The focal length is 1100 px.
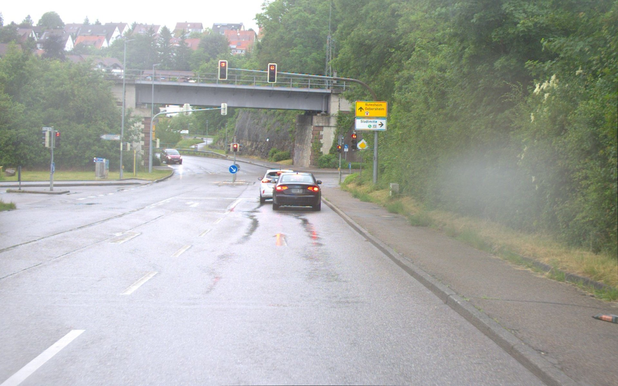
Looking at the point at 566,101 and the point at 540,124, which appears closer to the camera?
the point at 566,101

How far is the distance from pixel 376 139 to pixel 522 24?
39.2 metres

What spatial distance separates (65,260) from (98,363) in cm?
950

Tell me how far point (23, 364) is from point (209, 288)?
5.78m

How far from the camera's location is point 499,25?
1091 inches

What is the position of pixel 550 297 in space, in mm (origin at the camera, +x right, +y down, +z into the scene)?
(3013, 1330, 13657)

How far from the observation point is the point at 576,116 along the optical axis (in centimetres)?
2057

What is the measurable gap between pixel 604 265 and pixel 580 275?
439 mm

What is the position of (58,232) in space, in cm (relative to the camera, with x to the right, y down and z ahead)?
(-571, 98, 2537)

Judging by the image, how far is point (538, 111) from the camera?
2470 centimetres

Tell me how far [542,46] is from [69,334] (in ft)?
62.5

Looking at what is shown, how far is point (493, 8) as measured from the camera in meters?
27.3

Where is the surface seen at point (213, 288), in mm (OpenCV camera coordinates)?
(-1189, 1267, 14115)

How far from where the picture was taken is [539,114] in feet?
76.9

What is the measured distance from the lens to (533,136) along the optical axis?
2312 centimetres

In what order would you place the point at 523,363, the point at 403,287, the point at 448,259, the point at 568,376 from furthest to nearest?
the point at 448,259, the point at 403,287, the point at 523,363, the point at 568,376

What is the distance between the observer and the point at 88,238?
23373mm

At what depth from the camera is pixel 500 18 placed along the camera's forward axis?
2660cm

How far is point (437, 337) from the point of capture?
10.2 meters

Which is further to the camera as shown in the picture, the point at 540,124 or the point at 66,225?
the point at 66,225

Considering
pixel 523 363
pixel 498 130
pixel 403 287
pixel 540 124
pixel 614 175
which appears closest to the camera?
pixel 523 363

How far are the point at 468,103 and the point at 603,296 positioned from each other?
1835 centimetres

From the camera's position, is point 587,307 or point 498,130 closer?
point 587,307
